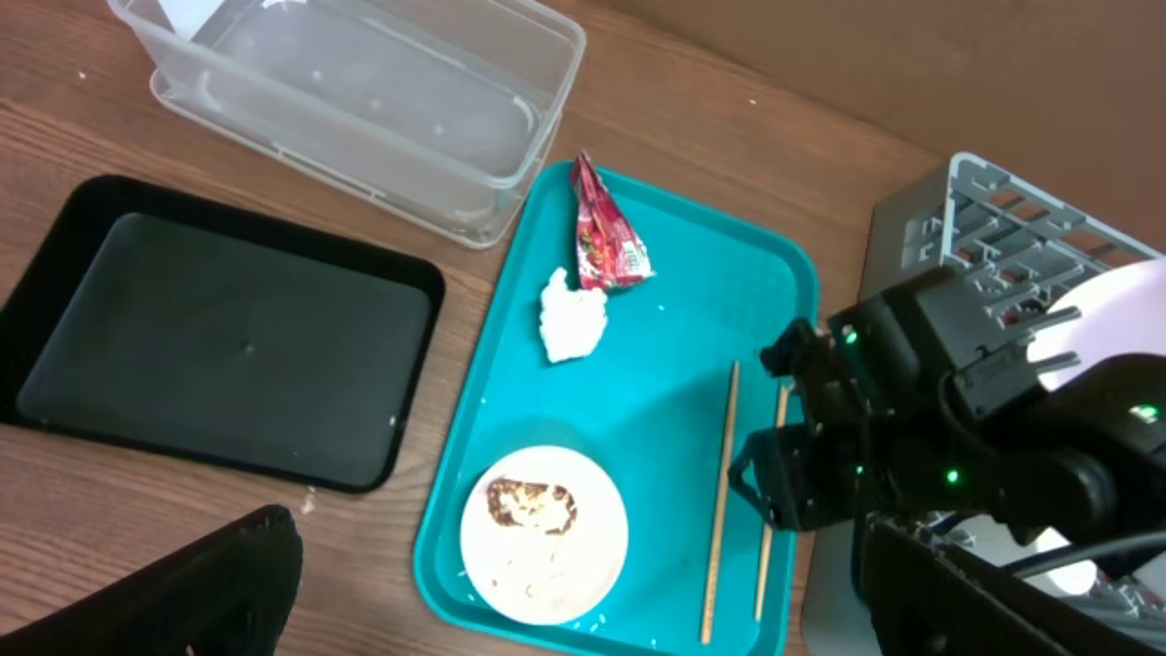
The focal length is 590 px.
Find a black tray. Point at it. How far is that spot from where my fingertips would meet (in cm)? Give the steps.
Where the fingertips would meet: at (578, 539), depth ≈ 9.5 cm
Black tray: at (221, 328), depth ≈ 44.7 cm
Ahead = object depth − fingertip depth = 44.7 − 9.5 = 35.2 cm
Right of the fingertips ≈ -27.6 cm
Down from the fingertips ≈ -3.5 cm
Total distance = √(ahead² + right² + down²) = √(35.2² + (-27.6)² + (-3.5)²) = 44.9 cm
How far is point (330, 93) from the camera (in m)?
0.534
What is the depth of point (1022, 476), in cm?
25.2
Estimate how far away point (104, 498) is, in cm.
39.5
